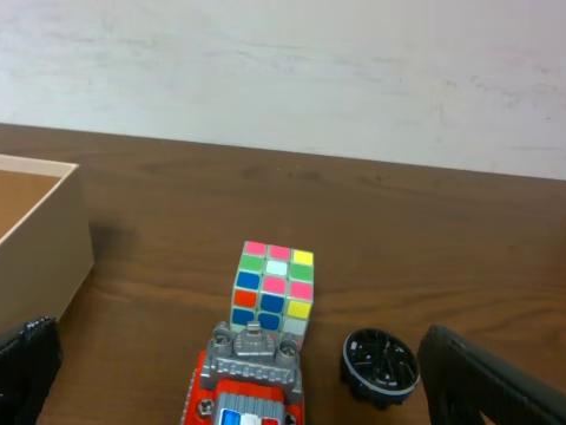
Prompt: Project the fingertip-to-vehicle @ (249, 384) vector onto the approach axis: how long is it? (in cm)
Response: 6.6

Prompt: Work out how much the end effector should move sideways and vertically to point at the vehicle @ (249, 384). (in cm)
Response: right by 0.6, then down by 8.7

